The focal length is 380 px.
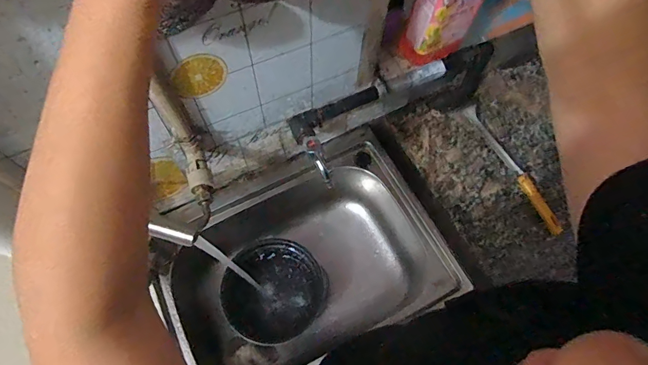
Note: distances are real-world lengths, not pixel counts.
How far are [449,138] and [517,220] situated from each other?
213 mm

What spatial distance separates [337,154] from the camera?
0.818 meters

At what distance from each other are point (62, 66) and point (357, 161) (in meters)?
0.627

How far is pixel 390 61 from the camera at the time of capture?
761 mm

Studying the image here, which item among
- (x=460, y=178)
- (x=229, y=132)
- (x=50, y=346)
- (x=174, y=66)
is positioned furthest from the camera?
(x=460, y=178)

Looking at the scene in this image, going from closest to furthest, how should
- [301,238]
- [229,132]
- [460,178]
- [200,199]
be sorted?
1. [200,199]
2. [229,132]
3. [460,178]
4. [301,238]

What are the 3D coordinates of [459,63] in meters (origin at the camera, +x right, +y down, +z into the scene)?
(0.286, -0.251, 0.811)

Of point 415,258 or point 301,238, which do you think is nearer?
point 415,258

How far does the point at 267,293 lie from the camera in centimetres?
82.3

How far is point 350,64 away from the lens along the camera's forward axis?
64.0cm

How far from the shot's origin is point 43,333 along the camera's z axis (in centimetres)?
20.1

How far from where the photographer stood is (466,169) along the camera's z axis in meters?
0.786

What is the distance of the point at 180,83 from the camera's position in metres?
0.499

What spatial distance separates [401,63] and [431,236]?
1.121ft

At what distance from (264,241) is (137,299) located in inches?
24.13

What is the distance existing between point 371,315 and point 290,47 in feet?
1.810

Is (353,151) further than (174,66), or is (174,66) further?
(353,151)

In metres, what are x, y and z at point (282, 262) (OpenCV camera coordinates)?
(-0.093, 0.178, 0.853)

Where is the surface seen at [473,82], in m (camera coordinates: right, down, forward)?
(0.326, -0.218, 0.836)

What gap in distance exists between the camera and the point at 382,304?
0.805 meters

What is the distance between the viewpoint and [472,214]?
0.743m

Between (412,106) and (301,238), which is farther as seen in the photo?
(301,238)

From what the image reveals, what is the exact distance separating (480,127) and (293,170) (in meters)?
0.397
